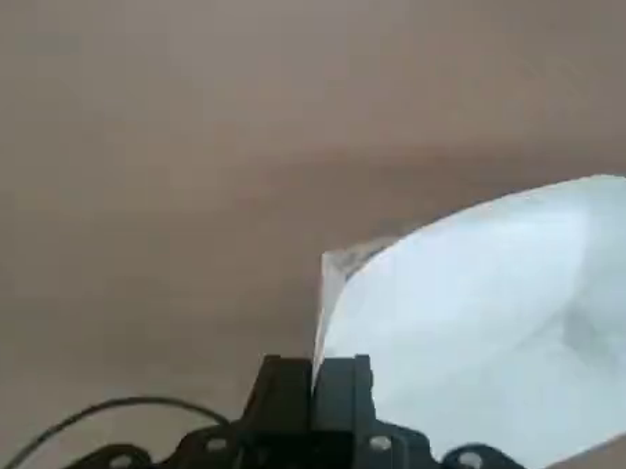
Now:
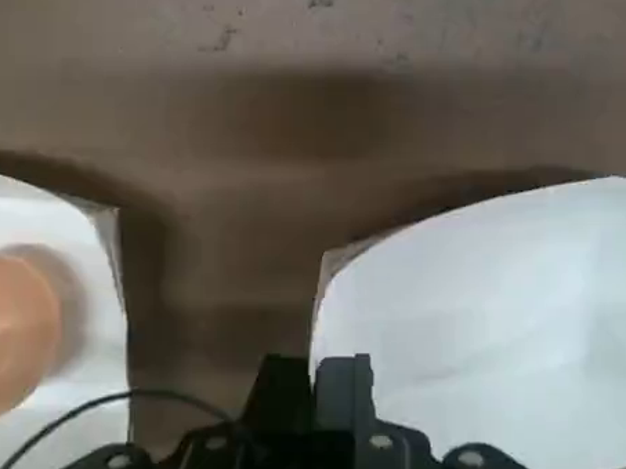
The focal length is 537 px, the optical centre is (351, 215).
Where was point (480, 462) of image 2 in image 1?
on the gripper
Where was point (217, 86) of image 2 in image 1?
out of view
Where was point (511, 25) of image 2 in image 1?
out of view
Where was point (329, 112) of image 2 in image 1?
out of view
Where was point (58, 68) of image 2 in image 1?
out of view
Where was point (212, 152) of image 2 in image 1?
out of view
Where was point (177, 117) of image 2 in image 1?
out of view
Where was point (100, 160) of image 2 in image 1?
out of view
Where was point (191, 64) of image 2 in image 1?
out of view
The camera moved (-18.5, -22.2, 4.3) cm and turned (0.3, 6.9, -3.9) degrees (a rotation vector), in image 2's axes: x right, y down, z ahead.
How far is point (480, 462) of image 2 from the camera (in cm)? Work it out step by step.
Same point in image 1: it moves with the camera, so can't triangulate
Estimated depth ~ 9.8 cm
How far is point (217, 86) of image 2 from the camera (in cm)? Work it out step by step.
Same point in image 1: out of view, so can't triangulate
Estimated depth ~ 17.9 cm
